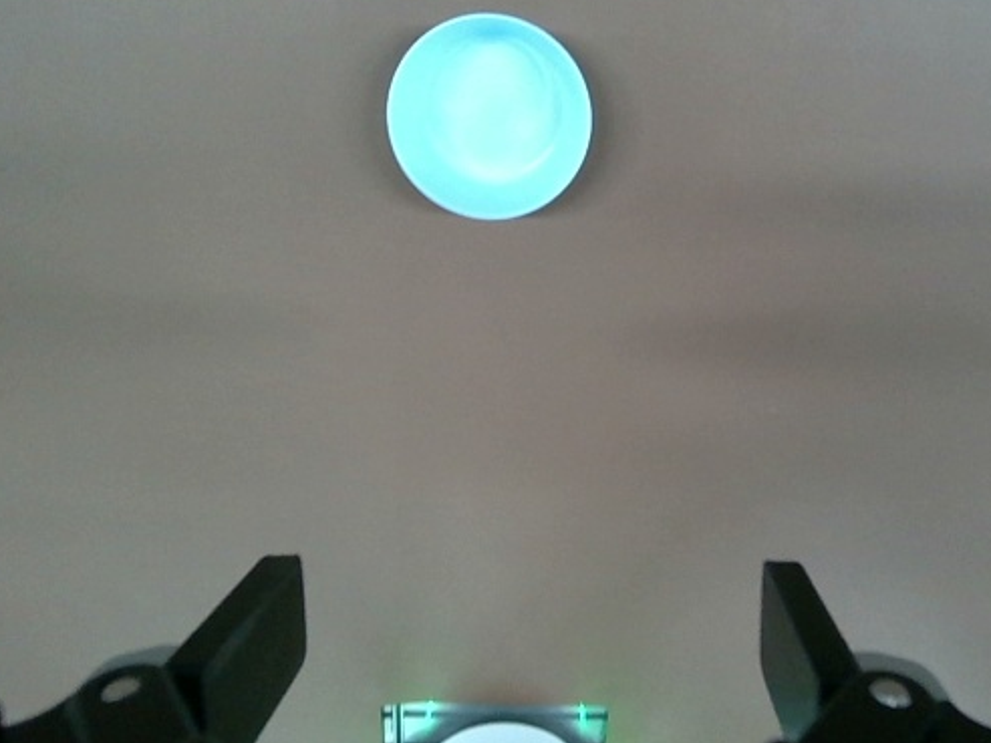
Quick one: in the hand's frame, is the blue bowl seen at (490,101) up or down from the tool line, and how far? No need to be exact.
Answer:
It's 14 cm up.
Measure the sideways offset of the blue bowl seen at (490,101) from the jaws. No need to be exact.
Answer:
Should be 5 cm left.
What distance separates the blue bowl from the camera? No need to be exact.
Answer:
Its depth is about 49 cm.
